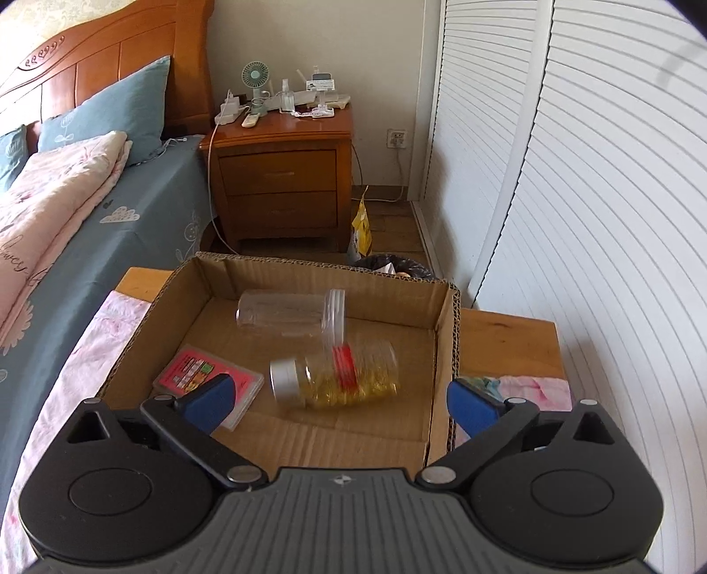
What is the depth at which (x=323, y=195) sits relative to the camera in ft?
3.400

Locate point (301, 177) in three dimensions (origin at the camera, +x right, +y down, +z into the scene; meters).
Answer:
(-0.125, -0.397, 0.984)

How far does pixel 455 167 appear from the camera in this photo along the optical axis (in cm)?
95.0

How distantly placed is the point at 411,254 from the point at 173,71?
113.6 centimetres

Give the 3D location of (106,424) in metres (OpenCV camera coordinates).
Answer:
(-0.061, 0.032, 0.066)

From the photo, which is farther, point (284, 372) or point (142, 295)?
point (142, 295)

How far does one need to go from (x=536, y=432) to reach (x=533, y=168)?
54.6cm

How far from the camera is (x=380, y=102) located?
1132 mm

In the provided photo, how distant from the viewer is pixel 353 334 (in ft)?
1.000

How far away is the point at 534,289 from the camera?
499 mm

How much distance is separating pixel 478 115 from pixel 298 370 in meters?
0.813

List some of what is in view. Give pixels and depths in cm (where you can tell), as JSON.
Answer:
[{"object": "silver cap", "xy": [288, 384], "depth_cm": 23.7}, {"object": "empty clear jar", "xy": [291, 309]}, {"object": "cardboard box", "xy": [446, 318]}, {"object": "pink card case", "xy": [207, 375]}, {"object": "nightstand", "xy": [283, 172], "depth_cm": 96.6}]

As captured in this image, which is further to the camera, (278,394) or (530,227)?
(530,227)

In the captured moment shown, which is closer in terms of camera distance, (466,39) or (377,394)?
(377,394)

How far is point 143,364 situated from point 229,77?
4.009 feet

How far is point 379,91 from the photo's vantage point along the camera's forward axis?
3.600ft

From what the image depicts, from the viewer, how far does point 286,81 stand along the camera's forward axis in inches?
35.71

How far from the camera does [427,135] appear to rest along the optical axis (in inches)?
47.36
